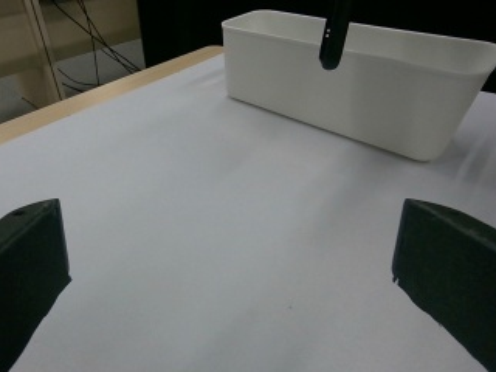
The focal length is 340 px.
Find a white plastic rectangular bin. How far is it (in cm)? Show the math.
Position in the image: (371, 93)
Opposite edges: (223, 32), (471, 106)
Size in pixels = sqrt((471 - 223)**2 + (106 - 32)**2) = 259 px
Real size ~ 26.3 cm
Distance = focal length * real size / size in pixels = 340 * 26.3 / 259 = 34.5 cm
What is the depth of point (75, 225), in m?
0.282
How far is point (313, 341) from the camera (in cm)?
20.3
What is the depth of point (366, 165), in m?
0.342
